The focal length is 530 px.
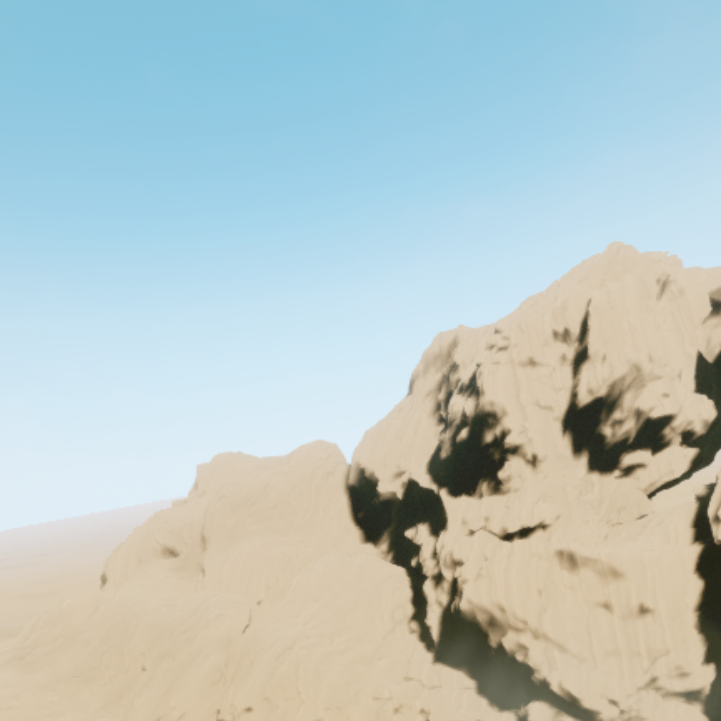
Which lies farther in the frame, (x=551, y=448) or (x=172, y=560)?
(x=172, y=560)

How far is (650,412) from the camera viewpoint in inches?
2110

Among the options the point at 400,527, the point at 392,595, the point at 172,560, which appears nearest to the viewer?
the point at 392,595

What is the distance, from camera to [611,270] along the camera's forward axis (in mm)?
68469

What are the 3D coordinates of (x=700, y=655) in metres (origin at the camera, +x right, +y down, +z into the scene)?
(24.41, 21.39, 41.11)

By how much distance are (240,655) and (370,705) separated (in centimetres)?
1335

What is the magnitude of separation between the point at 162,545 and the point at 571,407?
56.7 meters

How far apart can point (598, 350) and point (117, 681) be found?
55622mm

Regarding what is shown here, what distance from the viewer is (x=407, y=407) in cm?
7594

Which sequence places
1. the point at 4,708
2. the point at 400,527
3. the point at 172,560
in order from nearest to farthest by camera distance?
the point at 4,708
the point at 400,527
the point at 172,560

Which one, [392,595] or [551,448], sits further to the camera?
[392,595]

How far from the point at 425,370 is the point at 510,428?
28.1 meters

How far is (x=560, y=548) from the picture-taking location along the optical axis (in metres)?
45.8

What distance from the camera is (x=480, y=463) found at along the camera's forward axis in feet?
178

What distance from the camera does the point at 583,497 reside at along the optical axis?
176ft

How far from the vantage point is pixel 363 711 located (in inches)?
1963

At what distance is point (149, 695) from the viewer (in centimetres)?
4844

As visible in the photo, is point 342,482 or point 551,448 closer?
point 551,448

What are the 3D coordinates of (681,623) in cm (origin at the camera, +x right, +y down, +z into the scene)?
(2376, 1965, 4215)

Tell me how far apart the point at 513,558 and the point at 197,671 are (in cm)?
3151

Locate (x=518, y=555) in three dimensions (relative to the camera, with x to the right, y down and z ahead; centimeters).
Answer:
(1338, 1677, 4729)

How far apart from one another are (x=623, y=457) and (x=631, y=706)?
869 inches

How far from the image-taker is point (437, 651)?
52.3 m
